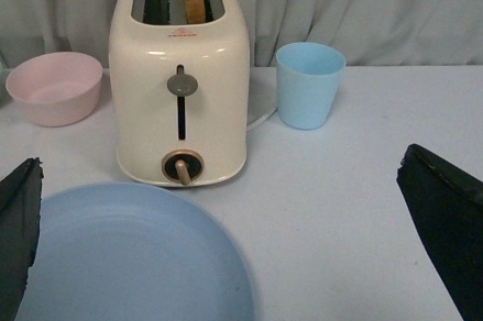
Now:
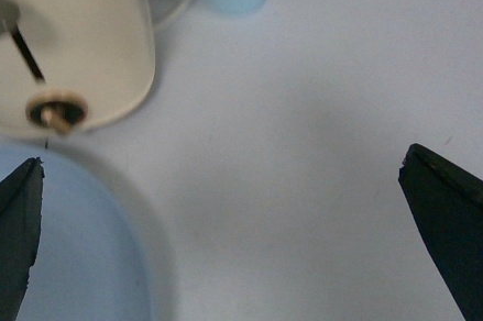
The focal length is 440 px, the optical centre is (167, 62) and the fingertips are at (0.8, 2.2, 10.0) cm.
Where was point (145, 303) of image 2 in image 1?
[245, 301]
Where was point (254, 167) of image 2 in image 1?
[320, 231]
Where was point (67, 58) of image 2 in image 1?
[204, 127]
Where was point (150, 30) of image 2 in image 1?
[246, 126]
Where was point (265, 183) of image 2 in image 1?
[329, 243]
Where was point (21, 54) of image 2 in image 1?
[178, 116]
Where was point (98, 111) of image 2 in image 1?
[208, 173]
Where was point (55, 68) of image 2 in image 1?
[194, 132]
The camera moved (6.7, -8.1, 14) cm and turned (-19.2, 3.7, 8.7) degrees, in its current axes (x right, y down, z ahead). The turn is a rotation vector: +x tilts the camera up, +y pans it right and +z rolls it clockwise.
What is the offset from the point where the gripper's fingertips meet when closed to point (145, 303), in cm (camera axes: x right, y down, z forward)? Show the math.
In image 1: (245, 301)
Lens distortion: small
Corrected for the turn = (245, 301) rotated by (19.2, -3.7, -8.7) degrees = (230, 123)
Parallax in y = 123 - 303 = -180 px
Pixels from centre = 123 - 62 = 61 px
Depth = (focal length · move down - pixels from centre · move ahead) / parallax = (440 · (-8.1) - 61 · 14) / (-180) = (-3564 - 854) / (-180) = -4418 / (-180) = 24.5 cm
Right of the camera ≈ -1.2 cm
Down from the camera ≈ 13.6 cm
Offset = (right, down, depth) - fingertips = (-1.2, 13.6, 24.5) - (0.8, 2.2, 10.0) = (-2.0, 11.4, 14.5) cm
Between the fingers? no
